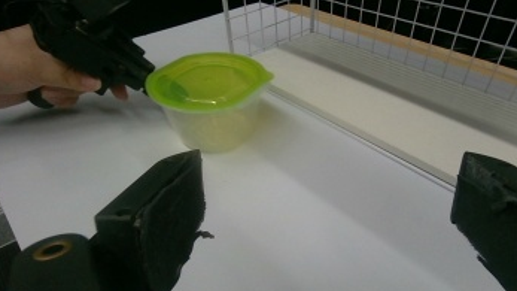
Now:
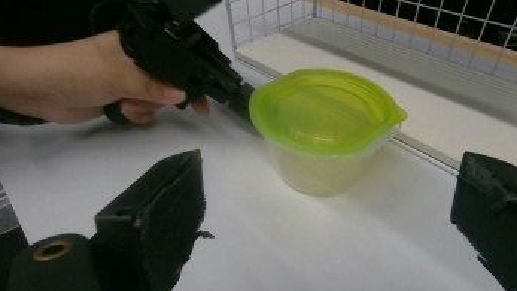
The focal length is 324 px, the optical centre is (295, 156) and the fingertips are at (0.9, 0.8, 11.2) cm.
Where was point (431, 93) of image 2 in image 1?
[426, 109]
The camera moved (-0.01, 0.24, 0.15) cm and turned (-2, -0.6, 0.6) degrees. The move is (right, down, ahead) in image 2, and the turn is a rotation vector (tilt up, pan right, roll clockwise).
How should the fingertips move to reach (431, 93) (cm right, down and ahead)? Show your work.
Match in image 1: (426, 109)
Lens distortion: small
With the camera's turn undone = (426, 109) rotated by (2, 0.6, -0.6) degrees = (430, 96)
Disparity in y = 96 - 93 = 3 px, too small to triangulate
Estimated depth: about 33.3 cm
Right of the camera = (x - centre x) * depth / focal length = (431 - 295) * 33.3 / 324 = 14.0 cm
Down from the camera = (y - centre y) * depth / focal length = (93 - 156) * 33.3 / 324 = -6.5 cm
From the fingertips = (right, down, depth) - fingertips = (14.0, -6.5, 33.3) - (0.9, 0.8, 11.2) = (13.1, -7.3, 22.1) cm
Between the fingers? no
